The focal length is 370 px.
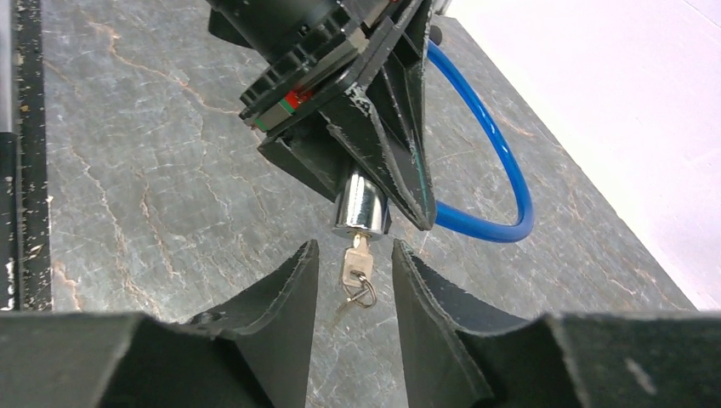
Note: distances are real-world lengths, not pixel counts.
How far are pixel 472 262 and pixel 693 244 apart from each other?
1.203 feet

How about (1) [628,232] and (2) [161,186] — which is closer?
(2) [161,186]

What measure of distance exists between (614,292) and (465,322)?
505mm

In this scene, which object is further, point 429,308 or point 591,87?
point 591,87

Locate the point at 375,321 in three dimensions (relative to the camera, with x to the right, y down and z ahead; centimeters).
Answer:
(1.5, 10.2, 32.3)

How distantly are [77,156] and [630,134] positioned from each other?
70.7 centimetres

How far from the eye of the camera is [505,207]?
1.573 feet

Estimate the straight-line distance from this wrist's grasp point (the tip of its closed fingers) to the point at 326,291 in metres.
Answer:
0.185

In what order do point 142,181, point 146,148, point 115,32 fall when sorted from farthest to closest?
point 115,32 → point 146,148 → point 142,181

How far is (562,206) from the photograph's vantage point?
1.731 feet

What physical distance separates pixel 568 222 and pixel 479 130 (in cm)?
18.3

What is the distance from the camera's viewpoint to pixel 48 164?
29.8 centimetres

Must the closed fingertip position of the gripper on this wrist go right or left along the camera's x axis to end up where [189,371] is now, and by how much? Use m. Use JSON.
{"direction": "left", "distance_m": 0.018}

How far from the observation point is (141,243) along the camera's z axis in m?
0.289

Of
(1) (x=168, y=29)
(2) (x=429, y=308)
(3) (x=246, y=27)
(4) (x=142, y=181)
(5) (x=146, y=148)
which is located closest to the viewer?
(2) (x=429, y=308)

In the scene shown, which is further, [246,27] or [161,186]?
[161,186]

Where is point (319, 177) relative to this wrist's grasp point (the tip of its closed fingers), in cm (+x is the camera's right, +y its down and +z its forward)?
(-1.8, -3.1, 2.9)

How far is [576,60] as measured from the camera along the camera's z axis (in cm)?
60.8

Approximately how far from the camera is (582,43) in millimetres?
595

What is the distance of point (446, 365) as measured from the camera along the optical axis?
0.181 ft

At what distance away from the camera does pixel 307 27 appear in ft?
0.483

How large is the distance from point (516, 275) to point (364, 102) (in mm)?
355

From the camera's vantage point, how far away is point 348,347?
30.2cm

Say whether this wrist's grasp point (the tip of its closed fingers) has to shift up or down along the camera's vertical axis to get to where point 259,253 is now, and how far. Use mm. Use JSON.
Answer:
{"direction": "down", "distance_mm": 25}

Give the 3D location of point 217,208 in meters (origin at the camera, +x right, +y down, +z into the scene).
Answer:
(-0.128, 0.003, 0.330)

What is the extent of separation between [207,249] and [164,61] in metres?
0.242

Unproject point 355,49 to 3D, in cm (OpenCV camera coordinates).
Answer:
(-0.1, -5.4, 12.7)
